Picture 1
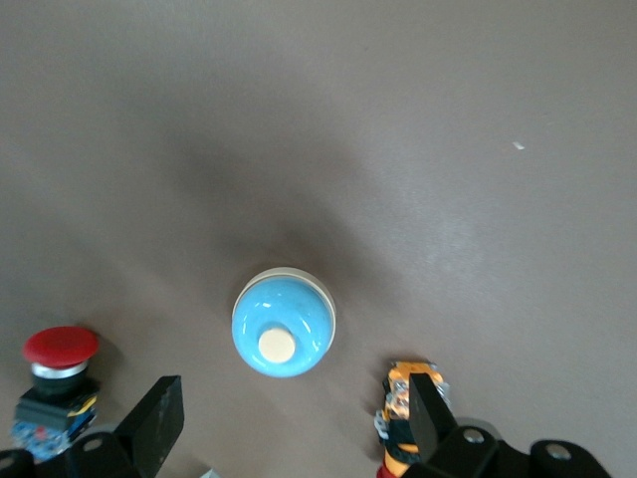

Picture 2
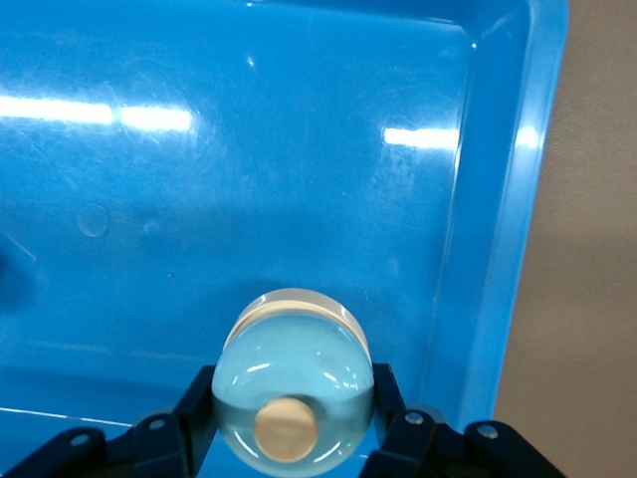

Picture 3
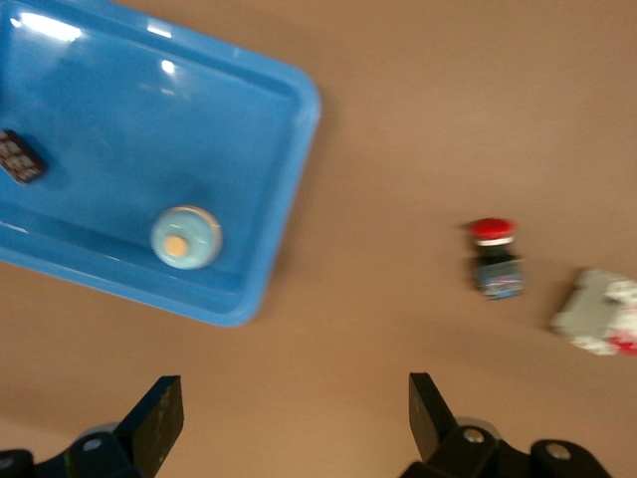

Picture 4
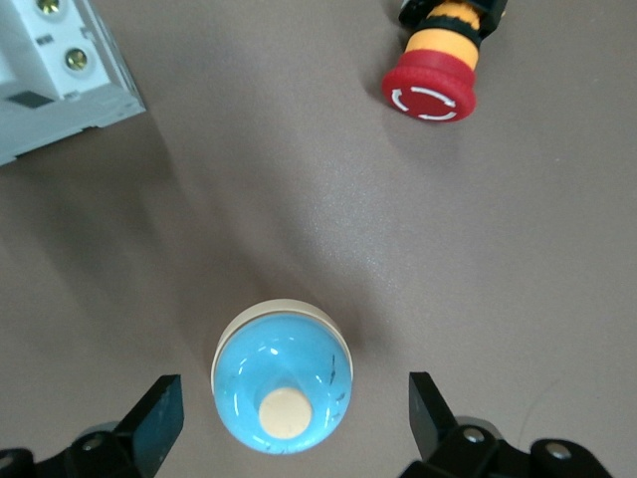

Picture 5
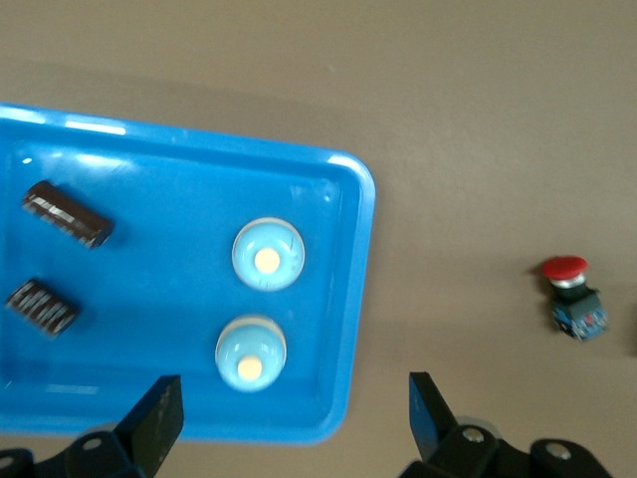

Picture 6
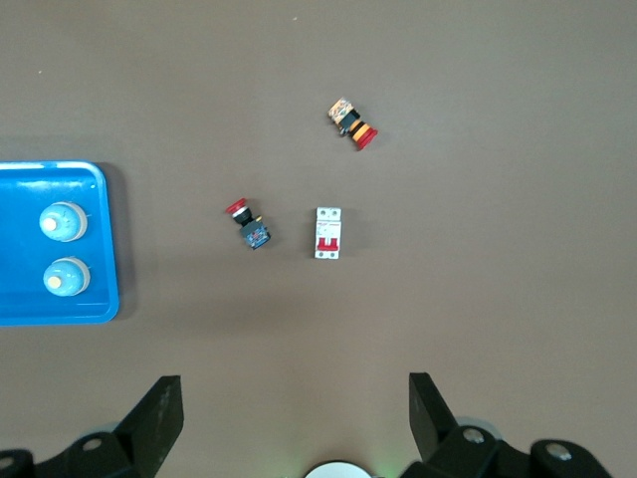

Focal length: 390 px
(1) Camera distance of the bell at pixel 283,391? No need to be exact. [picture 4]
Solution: 14 cm
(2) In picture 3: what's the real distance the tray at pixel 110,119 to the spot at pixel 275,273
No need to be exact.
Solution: 22 cm
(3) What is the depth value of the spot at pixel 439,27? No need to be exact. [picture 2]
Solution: 17 cm
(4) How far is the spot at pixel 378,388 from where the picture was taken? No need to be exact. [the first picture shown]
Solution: 25 cm
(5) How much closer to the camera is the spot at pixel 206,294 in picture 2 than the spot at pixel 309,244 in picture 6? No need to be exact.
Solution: 44 cm
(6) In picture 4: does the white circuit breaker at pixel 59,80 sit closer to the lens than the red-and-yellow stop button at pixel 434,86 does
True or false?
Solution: true
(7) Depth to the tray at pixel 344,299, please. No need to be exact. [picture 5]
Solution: 34 cm
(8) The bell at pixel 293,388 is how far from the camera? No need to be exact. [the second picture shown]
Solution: 12 cm
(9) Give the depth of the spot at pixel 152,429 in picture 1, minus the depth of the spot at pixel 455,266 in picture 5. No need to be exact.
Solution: -26 cm
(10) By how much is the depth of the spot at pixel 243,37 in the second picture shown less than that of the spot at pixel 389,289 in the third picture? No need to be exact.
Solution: 25 cm
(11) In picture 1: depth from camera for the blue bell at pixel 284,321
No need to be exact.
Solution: 21 cm
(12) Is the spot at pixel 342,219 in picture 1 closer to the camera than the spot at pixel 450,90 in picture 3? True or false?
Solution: true
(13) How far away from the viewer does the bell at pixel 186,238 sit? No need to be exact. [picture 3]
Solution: 36 cm
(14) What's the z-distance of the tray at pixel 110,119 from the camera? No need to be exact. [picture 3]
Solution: 38 cm
